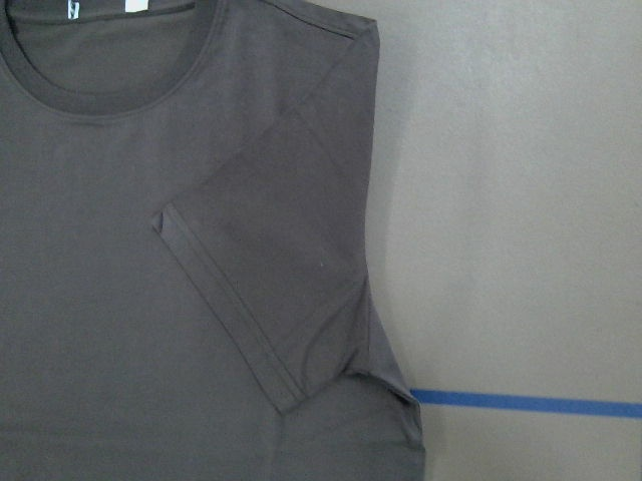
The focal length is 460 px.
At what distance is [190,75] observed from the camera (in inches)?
13.90

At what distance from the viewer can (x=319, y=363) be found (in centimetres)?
32.6

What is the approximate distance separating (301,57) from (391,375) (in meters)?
0.23

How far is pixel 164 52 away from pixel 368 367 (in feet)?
0.92

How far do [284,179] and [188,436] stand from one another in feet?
0.66

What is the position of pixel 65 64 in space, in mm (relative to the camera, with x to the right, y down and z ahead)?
(-205, -139, 369)

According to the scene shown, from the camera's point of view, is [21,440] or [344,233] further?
[21,440]

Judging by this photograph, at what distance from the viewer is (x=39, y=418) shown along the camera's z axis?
1.182ft

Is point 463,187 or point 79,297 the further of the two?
point 79,297

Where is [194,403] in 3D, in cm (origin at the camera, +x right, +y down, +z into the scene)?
(-9.4, 12.1, 34.2)

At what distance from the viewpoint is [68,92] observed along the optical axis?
1.205ft

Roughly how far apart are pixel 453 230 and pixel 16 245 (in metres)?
0.34

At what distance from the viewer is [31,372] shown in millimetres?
363

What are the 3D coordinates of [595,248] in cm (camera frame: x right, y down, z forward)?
(18.0, 0.6, 30.5)

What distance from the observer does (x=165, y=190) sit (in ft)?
1.15

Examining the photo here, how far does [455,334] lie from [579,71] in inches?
7.70

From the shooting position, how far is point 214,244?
0.34 metres

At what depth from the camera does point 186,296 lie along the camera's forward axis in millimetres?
346

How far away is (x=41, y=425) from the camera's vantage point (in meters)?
0.36

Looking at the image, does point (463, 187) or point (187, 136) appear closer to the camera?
point (463, 187)

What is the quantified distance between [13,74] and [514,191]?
399 mm
